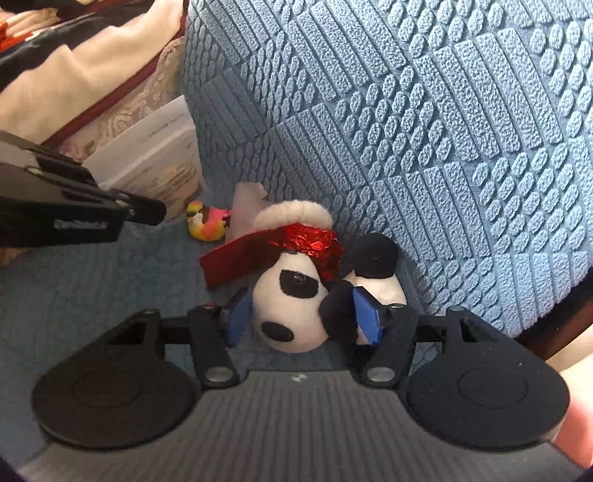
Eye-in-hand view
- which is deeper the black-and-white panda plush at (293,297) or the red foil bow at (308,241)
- The red foil bow.
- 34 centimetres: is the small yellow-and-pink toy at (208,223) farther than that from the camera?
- No.
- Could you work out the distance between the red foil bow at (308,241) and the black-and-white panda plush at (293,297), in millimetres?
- 46 millimetres.
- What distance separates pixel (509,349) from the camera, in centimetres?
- 5.5 centimetres.
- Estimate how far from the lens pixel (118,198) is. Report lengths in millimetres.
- 124 millimetres.
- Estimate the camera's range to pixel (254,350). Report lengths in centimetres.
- 17.0 centimetres.
